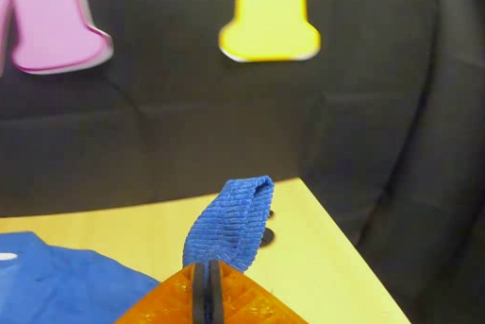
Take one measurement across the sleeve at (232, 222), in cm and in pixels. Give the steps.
True size: about 3.7 cm
Opposite edges: (201, 214), (263, 230)
Apparent size = sqrt((263 - 201)^2 + (230 - 214)^2) = 64 px
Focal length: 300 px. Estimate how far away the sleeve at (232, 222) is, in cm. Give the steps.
Distance from the camera = focal length * true size / apparent size = 300 * 3.7 / 64 = 17.3 cm
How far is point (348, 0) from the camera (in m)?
0.43
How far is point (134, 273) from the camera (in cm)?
42.8
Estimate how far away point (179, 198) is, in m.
0.62
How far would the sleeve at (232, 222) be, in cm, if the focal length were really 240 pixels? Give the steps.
Distance from the camera = focal length * true size / apparent size = 240 * 3.7 / 64 = 13.9 cm
